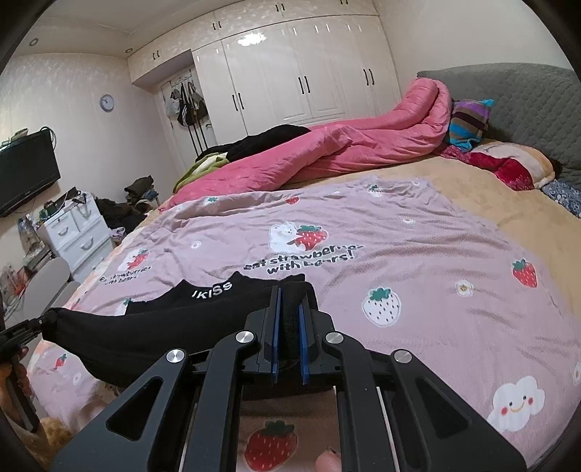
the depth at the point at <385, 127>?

About 3.4 feet.

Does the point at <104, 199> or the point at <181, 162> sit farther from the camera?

The point at <181, 162>, it's more distant.

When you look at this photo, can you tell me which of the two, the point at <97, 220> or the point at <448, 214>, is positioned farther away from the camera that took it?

The point at <97, 220>, it's more distant.

